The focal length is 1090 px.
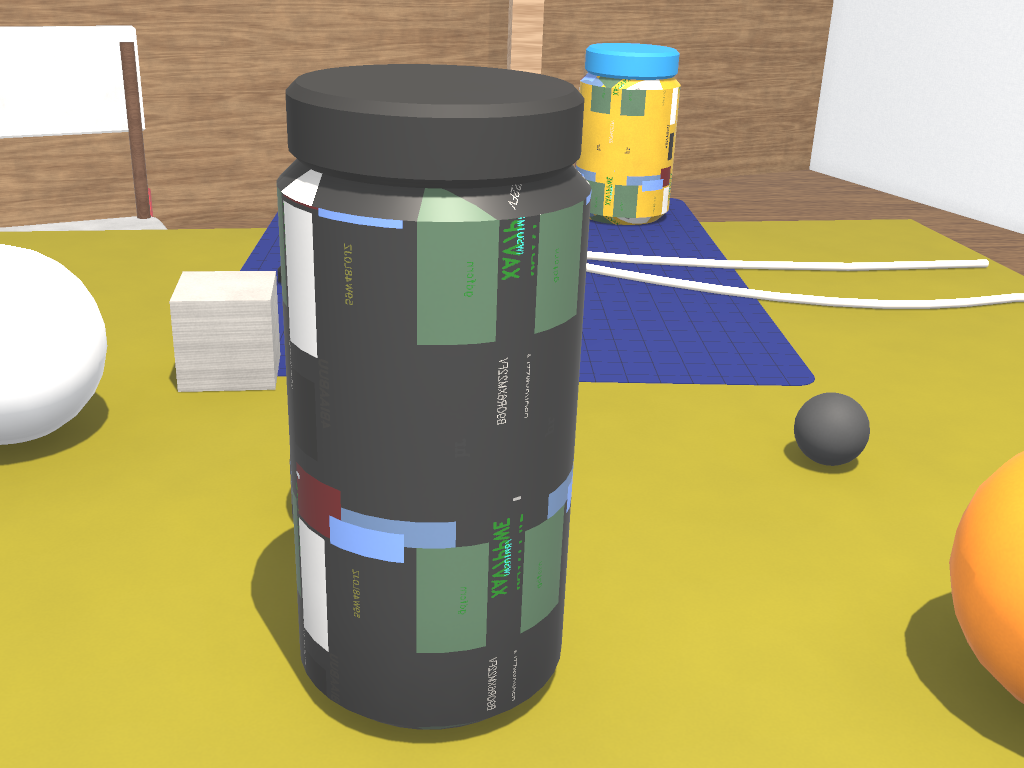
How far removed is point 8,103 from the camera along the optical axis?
2124 mm

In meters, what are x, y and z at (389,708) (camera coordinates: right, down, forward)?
(-0.027, 0.072, 0.240)

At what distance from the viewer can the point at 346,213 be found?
7.81 inches

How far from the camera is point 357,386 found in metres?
0.211

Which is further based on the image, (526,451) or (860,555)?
(860,555)

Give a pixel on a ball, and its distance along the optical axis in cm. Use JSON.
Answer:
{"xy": [831, 429], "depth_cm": 36.4}

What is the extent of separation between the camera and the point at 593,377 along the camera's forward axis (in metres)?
0.442

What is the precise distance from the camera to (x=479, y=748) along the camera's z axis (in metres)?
0.244

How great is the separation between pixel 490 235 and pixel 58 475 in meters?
0.217

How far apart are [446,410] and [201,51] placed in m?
3.903

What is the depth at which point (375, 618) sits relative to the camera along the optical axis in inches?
9.11

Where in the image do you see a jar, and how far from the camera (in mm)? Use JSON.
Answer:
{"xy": [629, 130], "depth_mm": 637}

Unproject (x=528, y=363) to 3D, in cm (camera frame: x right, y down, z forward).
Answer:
(0.3, -0.4, 21.4)

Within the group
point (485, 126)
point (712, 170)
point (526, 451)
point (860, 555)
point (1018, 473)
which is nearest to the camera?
point (485, 126)

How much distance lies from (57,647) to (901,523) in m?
0.248

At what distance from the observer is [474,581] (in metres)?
0.228

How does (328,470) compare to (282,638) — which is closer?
(328,470)

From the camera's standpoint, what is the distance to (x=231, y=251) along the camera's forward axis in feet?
1.924
